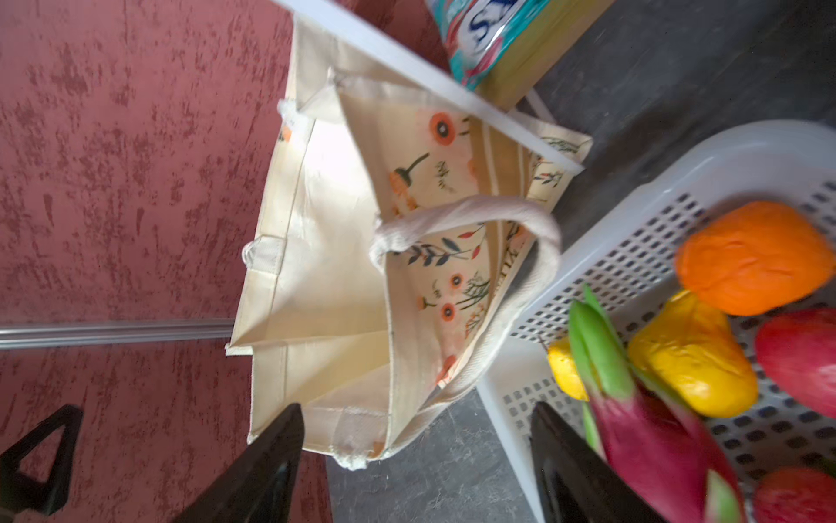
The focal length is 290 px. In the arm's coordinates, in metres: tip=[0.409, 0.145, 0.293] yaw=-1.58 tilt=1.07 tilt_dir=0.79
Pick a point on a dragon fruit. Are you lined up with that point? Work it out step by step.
Dragon fruit: at (648, 436)
Going straight down, the gripper lands at: (615, 363)
Gap right in the picture: about 0.010 m
Gap up in the picture: about -0.043 m
Picture right, in the arm's axes = (cos(yaw), sin(yaw)) = (cos(-1.58), sin(-1.58)) = (-0.009, -1.000)
Picture up, in the arm's axes = (-sin(yaw), cos(yaw)) = (1.000, -0.009)
Move = gap right * picture right + gap up * picture up = 0.010 * (-0.009, -1.000) + (-0.043) * (1.000, -0.009) = (-0.043, -0.010) m
New position = tip + move = (0.409, 0.145) + (-0.043, -0.010) = (0.366, 0.135) m
Distance to move = sqrt((-0.043)^2 + (-0.010)^2) = 0.044 m
Lined up (within 0.02 m)? 0.044 >= 0.02, so no
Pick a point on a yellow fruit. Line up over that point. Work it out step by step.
Yellow fruit: at (686, 347)
Going straight down, the gripper lands at: (615, 363)
Gap right in the picture: about 0.032 m
Gap up in the picture: about 0.010 m
Picture right, in the arm's axes = (cos(yaw), sin(yaw)) = (cos(-1.58), sin(-1.58)) = (-0.009, -1.000)
Picture up, in the arm's axes = (-sin(yaw), cos(yaw)) = (1.000, -0.009)
Move = gap right * picture right + gap up * picture up = 0.032 * (-0.009, -1.000) + 0.010 * (1.000, -0.009) = (0.010, -0.032) m
New position = tip + move = (0.409, 0.145) + (0.010, -0.032) = (0.419, 0.113) m
Distance to move = sqrt(0.010^2 + (-0.032)^2) = 0.034 m
Lined up to begin with (within 0.02 m)? 0.034 >= 0.02, so no
